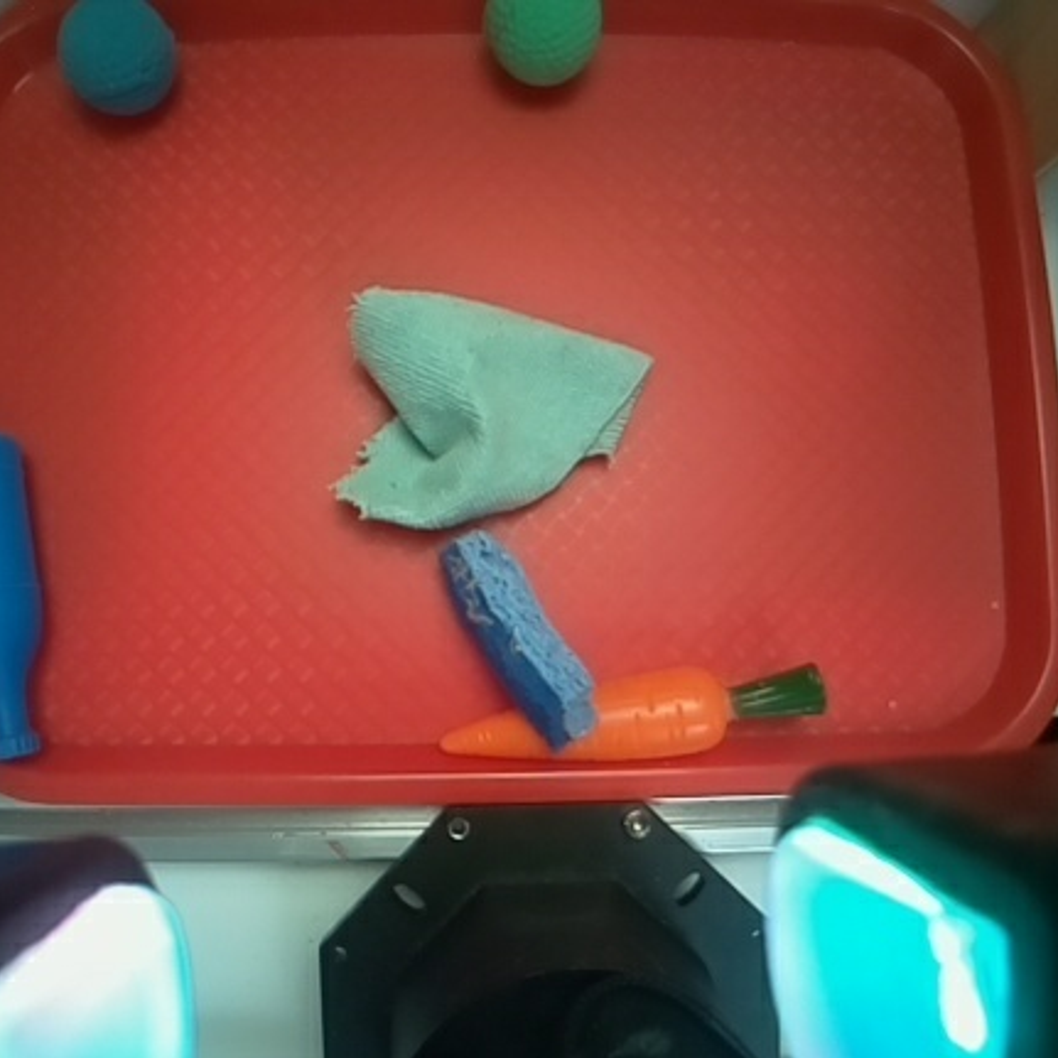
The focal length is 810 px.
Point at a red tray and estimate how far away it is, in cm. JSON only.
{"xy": [965, 369], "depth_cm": 29.3}
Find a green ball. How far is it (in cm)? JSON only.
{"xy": [546, 38], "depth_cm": 27.2}
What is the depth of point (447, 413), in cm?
27.3
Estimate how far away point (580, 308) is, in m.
0.292
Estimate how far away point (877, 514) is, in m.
0.291
